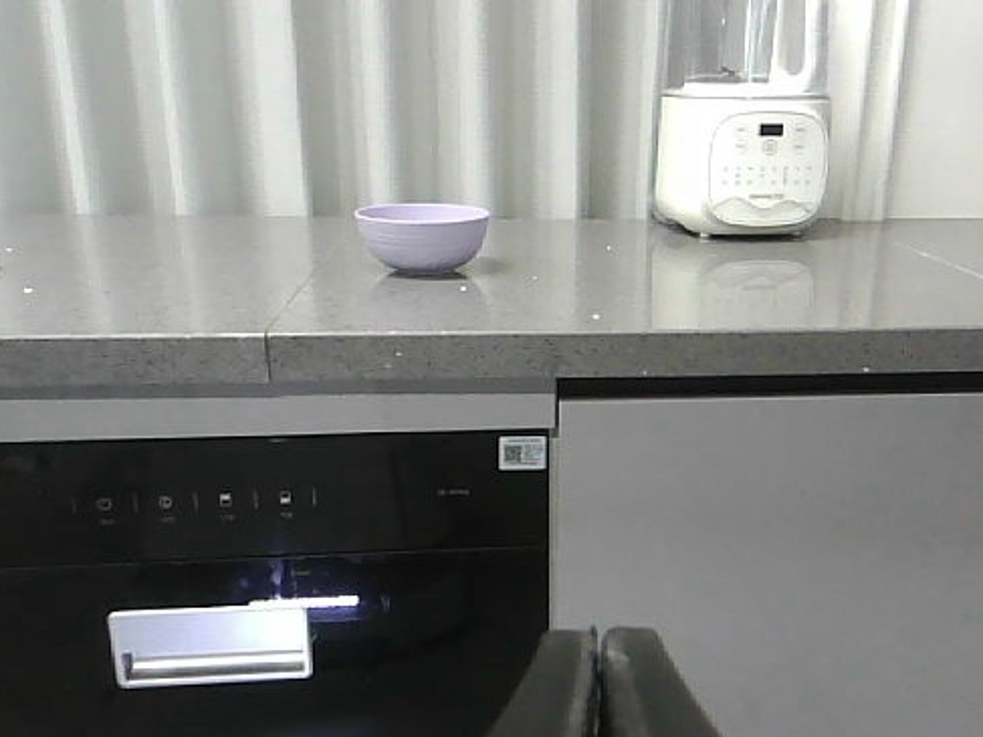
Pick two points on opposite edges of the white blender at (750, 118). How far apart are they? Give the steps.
Actual span ~ 21.0 cm
Edges: (659, 118), (826, 118)
Span in the image = 826 - 659 = 167 px
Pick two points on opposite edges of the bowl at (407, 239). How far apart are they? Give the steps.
Actual span ~ 11.5 cm
Edges: (364, 239), (483, 239)
Span in the image = 483 - 364 = 119 px
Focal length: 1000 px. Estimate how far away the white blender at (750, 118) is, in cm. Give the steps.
Depth = focal length * actual span / span in the image = 1000 * 21.0 / 167 = 125.7 cm
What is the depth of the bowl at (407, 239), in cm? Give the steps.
Depth = focal length * actual span / span in the image = 1000 * 11.5 / 119 = 96.6 cm
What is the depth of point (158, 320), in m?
0.812
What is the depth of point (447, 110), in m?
1.365
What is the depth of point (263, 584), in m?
0.870
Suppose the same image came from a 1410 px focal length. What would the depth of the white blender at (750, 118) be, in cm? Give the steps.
Depth = focal length * actual span / span in the image = 1410 * 21.0 / 167 = 177.3 cm
